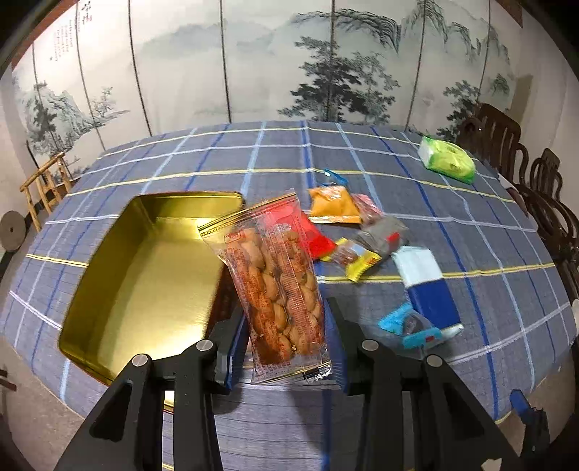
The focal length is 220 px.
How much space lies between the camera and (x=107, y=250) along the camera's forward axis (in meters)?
0.211

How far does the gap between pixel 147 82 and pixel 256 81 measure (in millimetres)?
591

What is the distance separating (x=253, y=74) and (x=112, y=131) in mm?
961

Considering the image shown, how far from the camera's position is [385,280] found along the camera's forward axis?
23.2 cm

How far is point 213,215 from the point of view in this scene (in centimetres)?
28.2

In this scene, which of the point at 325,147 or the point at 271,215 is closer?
the point at 271,215

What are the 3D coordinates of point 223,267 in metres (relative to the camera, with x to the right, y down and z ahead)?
(-0.056, 0.018, 0.187)

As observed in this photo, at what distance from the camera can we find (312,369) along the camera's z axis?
0.319 ft

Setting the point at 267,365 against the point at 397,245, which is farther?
the point at 397,245

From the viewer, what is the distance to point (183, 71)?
29.37 inches

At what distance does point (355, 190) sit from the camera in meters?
0.339

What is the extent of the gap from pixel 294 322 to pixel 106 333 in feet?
0.776

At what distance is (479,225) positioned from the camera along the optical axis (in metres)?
0.297

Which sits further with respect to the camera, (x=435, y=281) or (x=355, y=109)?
(x=355, y=109)

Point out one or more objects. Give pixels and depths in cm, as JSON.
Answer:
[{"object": "gold tin", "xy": [145, 275], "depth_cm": 23.2}, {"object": "orange packet", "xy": [335, 205], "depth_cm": 27.7}, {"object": "green pack", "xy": [447, 159], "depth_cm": 37.2}, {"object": "blue-and-white packet", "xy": [427, 286], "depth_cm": 20.3}, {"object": "small blue-wrapped sweet", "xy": [409, 324], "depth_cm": 17.5}, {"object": "worktop", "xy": [398, 174], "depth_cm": 38.1}]

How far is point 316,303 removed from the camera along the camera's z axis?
0.341 ft

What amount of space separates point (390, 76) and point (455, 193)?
0.873 m

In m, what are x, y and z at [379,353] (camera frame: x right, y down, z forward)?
(0.033, 0.038, 0.069)
